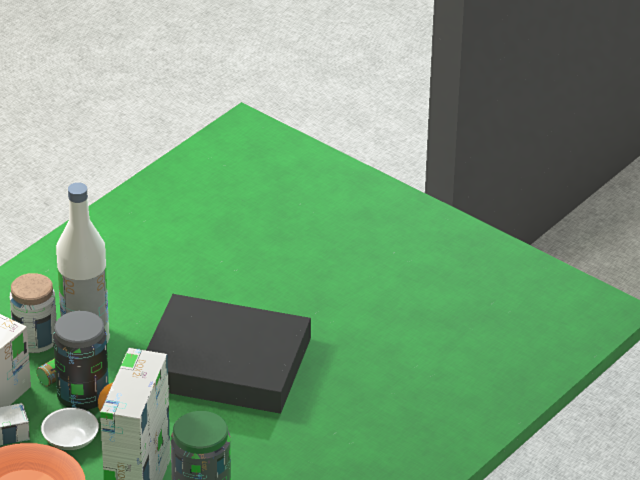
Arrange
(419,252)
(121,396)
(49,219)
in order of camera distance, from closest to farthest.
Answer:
(121,396), (419,252), (49,219)

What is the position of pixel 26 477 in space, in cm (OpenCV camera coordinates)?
(-44.2, 35.8, 400.1)

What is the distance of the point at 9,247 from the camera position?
550.2cm

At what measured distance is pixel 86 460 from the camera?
13.247 ft

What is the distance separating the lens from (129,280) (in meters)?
4.376

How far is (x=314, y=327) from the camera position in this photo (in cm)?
428.9

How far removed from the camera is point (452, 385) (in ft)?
13.724

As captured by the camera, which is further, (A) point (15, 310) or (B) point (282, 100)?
(B) point (282, 100)

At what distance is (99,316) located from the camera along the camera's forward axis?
419.9 centimetres

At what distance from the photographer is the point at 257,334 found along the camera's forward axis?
13.788 ft

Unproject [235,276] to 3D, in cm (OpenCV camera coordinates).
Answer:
(-14.0, 6.0, 438.8)

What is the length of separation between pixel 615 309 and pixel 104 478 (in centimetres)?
94.4

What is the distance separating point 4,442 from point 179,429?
319mm

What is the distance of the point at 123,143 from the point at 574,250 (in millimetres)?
1021

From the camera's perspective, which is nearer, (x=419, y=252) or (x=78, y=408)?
(x=78, y=408)

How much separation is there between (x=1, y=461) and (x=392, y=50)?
7.550 ft

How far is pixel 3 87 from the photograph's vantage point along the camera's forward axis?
234.23 inches

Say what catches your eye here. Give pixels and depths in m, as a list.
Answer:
- bottle [82, 261]: 4.116 m
- bowl [70, 428]: 4.087 m
